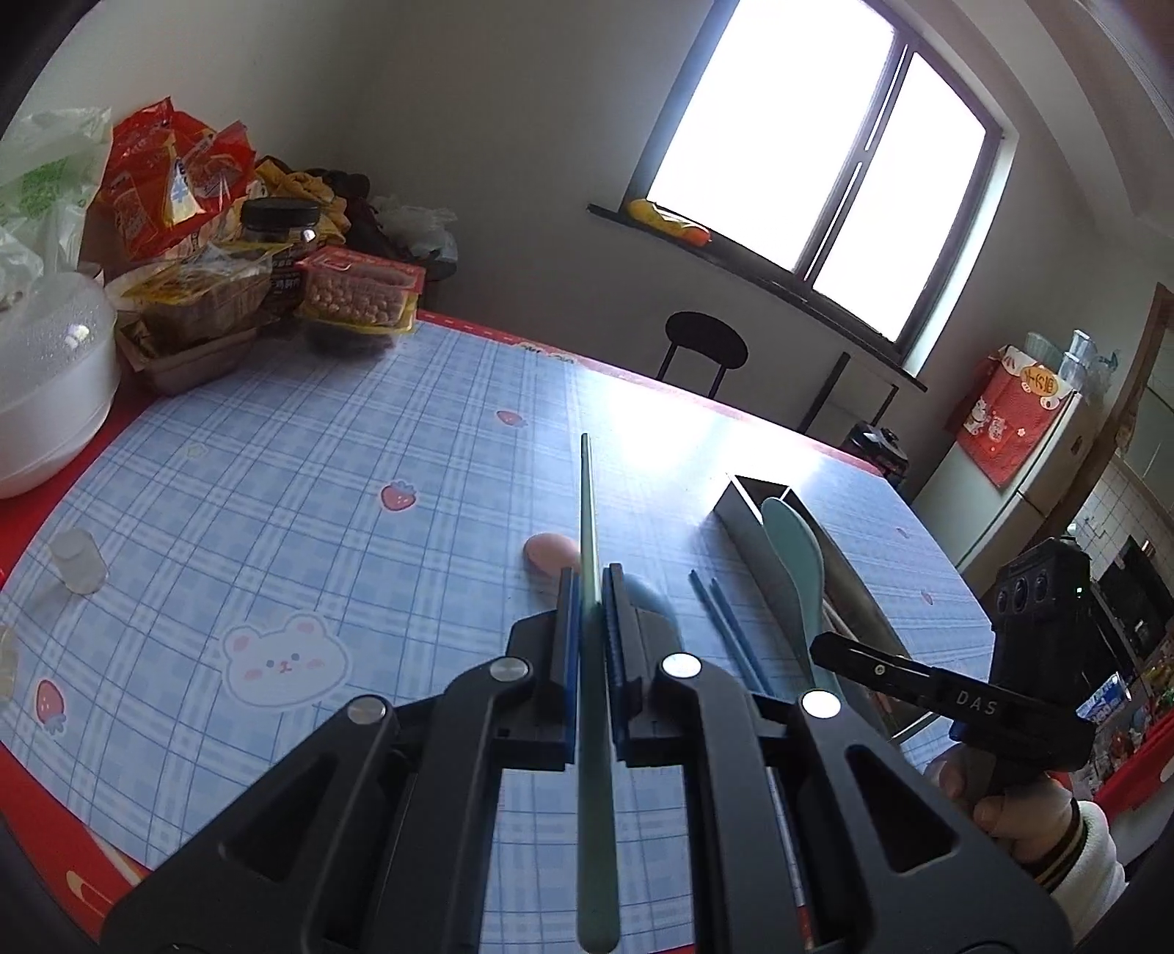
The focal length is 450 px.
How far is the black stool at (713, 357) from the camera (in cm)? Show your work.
Real span ≈ 21.5 cm
Edge pixels: (668, 342), (740, 367)
Span in pixels = √((740 - 668)² + (367 - 342)²) = 76 px
Distance = focal length · real span / span in pixels = 450 · 21.5 / 76 = 127.3 cm
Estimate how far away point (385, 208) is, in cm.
86.9
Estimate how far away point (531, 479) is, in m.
0.358
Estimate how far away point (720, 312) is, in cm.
132.7
